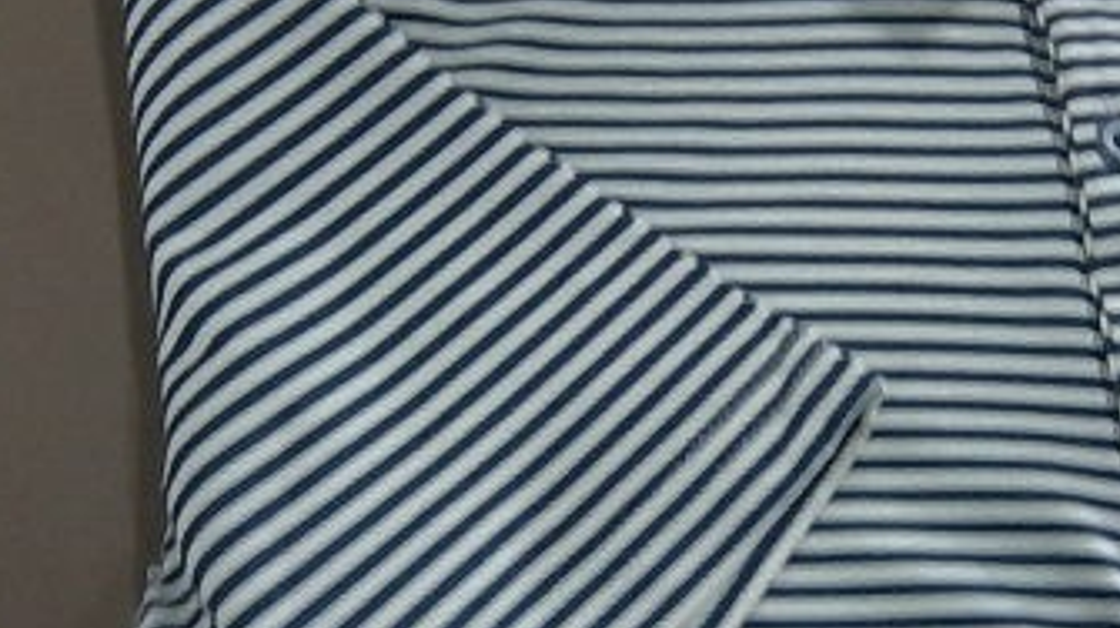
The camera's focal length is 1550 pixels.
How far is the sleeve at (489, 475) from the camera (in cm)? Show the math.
Physical span: about 11.5 cm
Edge pixels: (165, 456), (826, 495)
Span in the image = sqrt((826 - 165)^2 + (495 - 456)^2) = 662 px
Depth = focal length * physical span / span in the image = 1550 * 11.5 / 662 = 26.9 cm
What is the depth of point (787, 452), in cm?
28.0
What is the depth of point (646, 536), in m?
0.27
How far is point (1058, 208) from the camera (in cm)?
30.6
